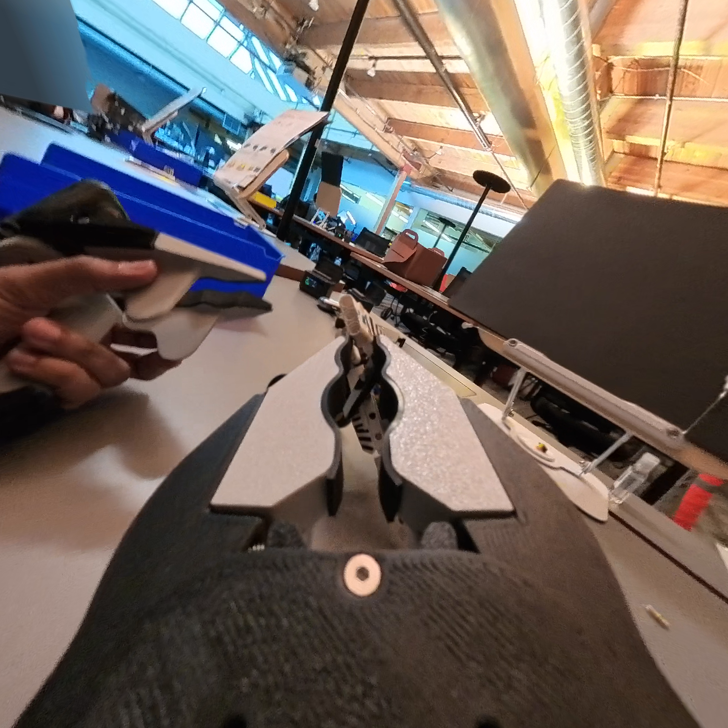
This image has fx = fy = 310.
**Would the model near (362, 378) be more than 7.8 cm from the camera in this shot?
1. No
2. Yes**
2. Yes

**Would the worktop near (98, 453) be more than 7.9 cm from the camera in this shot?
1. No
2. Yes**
2. Yes

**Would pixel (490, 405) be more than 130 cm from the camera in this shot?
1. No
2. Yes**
1. No

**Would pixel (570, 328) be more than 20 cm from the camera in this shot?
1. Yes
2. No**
1. Yes

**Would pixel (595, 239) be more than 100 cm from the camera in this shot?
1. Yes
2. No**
2. No

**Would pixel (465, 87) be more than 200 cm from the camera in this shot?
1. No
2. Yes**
2. Yes

